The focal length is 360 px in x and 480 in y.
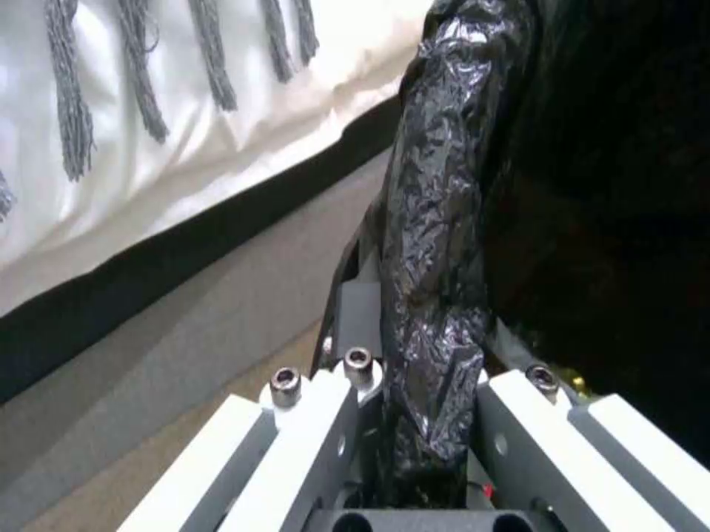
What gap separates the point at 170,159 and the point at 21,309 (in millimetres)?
146

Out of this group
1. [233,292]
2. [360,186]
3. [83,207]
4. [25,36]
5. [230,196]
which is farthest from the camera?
[360,186]

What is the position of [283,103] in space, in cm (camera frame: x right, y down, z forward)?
(-6.7, -11.4, 33.9)

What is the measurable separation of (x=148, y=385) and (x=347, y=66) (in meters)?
0.380

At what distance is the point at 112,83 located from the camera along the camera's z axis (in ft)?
0.791

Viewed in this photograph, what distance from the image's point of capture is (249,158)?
0.361 m

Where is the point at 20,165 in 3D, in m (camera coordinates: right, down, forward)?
(-0.189, -0.043, 0.204)

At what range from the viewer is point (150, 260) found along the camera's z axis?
352mm

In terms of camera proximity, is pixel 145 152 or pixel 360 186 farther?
pixel 360 186

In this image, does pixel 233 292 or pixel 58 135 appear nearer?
pixel 58 135

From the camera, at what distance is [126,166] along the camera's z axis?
266 mm

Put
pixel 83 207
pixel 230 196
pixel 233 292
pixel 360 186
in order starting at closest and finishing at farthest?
pixel 83 207 → pixel 230 196 → pixel 233 292 → pixel 360 186

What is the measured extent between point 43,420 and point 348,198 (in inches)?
16.79

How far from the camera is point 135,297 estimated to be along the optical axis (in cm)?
35.4

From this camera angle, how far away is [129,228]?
30.7cm

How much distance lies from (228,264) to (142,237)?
145 millimetres

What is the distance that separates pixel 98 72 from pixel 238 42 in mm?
102

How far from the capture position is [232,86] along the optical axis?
0.299m

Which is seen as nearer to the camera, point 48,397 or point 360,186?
point 48,397

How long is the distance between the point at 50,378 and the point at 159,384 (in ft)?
0.370

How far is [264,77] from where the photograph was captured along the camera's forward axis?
1.037ft

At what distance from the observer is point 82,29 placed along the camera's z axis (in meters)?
0.219

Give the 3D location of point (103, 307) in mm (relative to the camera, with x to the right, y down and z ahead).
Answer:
(-233, 29, 334)
